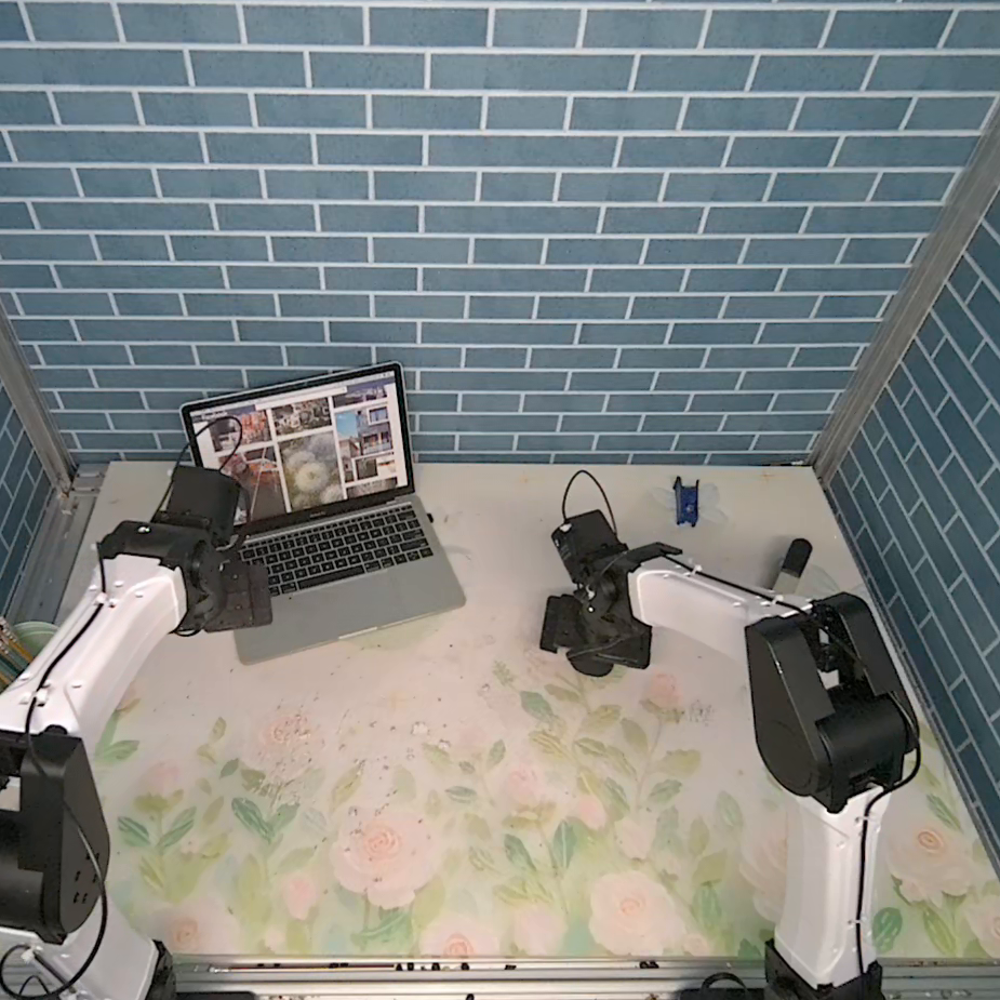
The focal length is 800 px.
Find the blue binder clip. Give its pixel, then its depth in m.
(688, 497), 1.174 m
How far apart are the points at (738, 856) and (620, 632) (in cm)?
27.3
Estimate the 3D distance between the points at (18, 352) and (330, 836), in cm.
76.5
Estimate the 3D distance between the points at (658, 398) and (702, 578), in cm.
54.4
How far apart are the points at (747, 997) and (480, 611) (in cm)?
51.5
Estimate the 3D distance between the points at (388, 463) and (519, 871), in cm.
57.4
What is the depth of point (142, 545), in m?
0.62
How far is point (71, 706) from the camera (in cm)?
48.5
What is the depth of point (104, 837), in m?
0.50
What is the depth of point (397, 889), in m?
0.84
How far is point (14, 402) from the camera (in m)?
1.14
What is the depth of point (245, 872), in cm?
85.3
